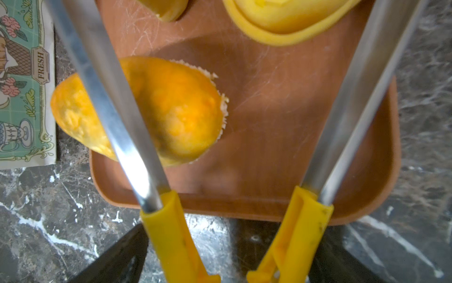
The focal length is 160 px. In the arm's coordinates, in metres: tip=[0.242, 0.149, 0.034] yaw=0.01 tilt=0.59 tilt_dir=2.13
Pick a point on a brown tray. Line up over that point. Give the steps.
Brown tray: at (280, 85)
Going straight down, the gripper lands at: (232, 222)
Offset right in the picture ≈ 0.031 m
Offset up in the picture ≈ 0.085 m
Picture right, in the arm's axes = (cos(yaw), sin(yaw)) = (cos(0.01), sin(0.01)) = (1.000, 0.010)
Picture up, in the arm's axes = (-sin(yaw), cos(yaw)) = (-0.010, 1.000)
Move = offset right × picture right + offset up × picture up = 0.031 × (1.000, 0.010) + 0.085 × (-0.010, 1.000) = (0.030, 0.085) m
New position = tip + move = (0.242, 0.149) + (0.030, 0.085) = (0.272, 0.234) m
Distance to move = √(0.030² + 0.085²) = 0.090 m
Already lined up (within 0.02 m)? 0.090 ≥ 0.02, so no
